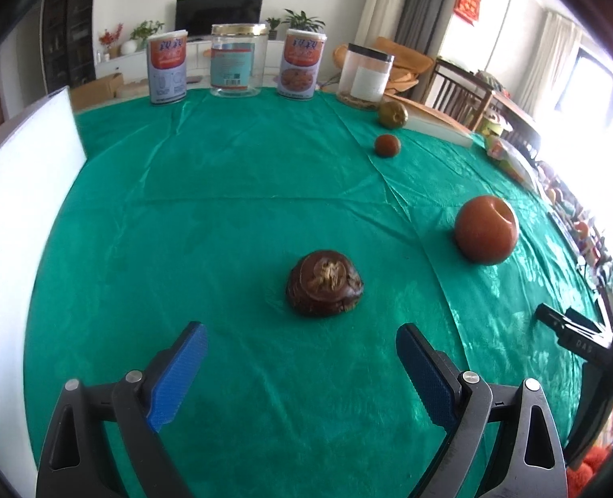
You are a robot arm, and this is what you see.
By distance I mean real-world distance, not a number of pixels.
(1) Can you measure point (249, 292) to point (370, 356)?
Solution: About 8.1 cm
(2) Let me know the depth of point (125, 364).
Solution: About 9.9 cm
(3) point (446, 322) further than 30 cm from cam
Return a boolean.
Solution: False
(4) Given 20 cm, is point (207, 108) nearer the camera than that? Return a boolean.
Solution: False
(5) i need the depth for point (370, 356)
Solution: About 13.2 cm
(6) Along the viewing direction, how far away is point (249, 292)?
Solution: About 14.3 cm
